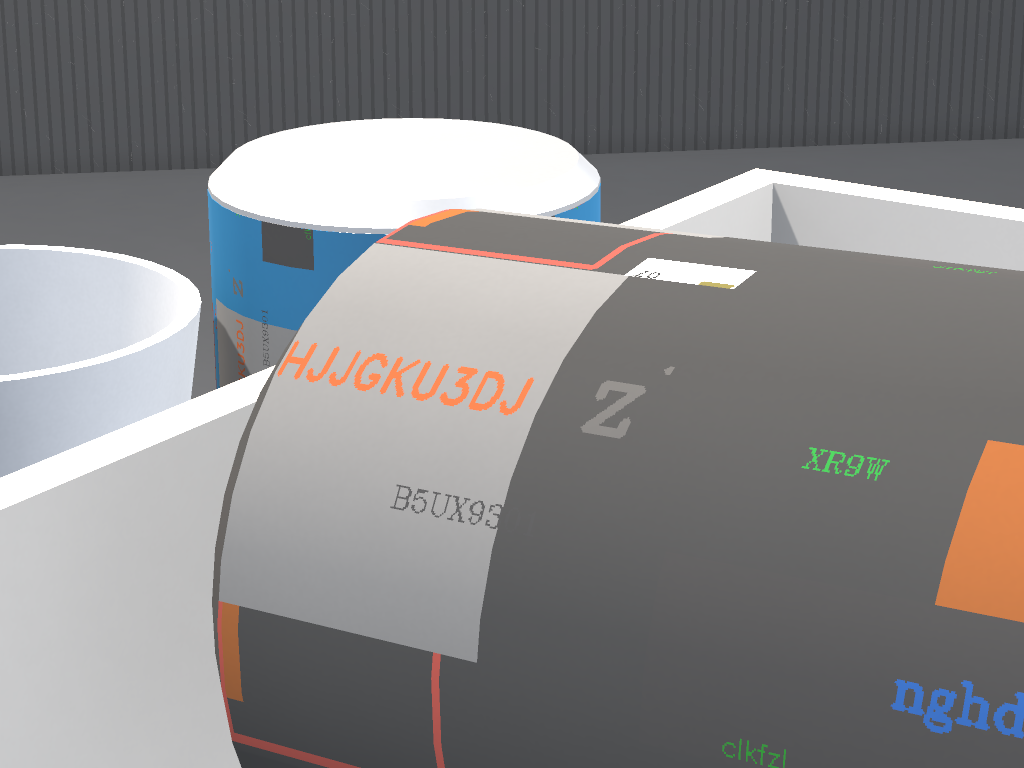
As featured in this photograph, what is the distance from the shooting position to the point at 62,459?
0.28 m

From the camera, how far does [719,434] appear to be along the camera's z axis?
232 mm

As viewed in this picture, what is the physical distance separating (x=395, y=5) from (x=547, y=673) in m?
3.55

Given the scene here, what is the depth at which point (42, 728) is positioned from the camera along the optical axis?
0.27 metres

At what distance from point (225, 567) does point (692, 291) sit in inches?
2.25

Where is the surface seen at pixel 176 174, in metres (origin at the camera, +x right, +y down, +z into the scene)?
(-0.514, -0.321, 3.733)

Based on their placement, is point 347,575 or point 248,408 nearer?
point 347,575

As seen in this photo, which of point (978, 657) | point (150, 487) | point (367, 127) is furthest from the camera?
point (367, 127)

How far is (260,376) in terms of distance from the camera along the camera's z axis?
0.30 m

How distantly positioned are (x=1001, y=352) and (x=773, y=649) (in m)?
0.04

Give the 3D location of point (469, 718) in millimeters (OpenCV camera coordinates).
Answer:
(-4, 33, 241)

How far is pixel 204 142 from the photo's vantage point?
3755mm

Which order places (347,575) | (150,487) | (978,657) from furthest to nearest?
(150,487), (347,575), (978,657)

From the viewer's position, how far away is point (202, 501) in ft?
0.95

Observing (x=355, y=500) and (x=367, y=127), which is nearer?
(x=355, y=500)

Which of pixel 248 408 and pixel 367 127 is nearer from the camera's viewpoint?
pixel 248 408

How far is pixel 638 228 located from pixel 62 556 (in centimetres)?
7.4

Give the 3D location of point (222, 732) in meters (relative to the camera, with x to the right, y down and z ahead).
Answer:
(-0.036, 0.043, 0.302)

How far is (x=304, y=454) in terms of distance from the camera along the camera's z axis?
9.99 inches

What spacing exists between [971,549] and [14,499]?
0.353 feet

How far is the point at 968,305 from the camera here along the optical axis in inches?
9.29

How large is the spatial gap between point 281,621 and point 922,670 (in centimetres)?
7.2

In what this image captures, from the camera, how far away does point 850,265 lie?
0.25 metres
